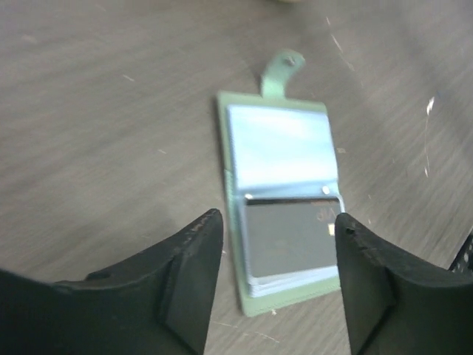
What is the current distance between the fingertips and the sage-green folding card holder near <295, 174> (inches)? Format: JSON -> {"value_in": 4.1}
